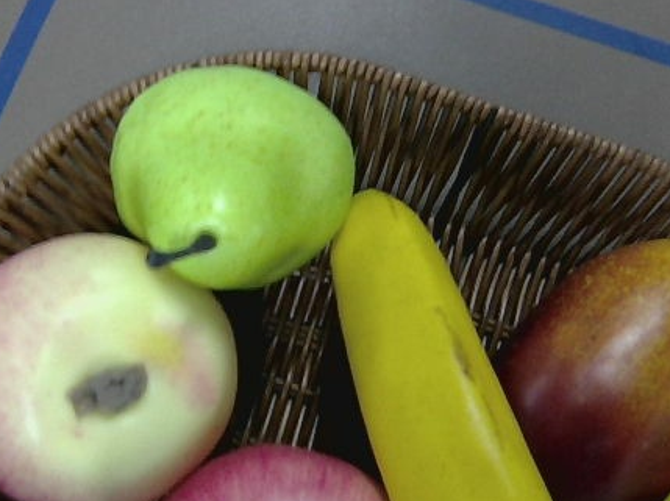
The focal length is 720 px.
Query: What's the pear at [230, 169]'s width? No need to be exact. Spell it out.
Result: seven centimetres
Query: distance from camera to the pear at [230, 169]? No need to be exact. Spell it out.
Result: twenty centimetres
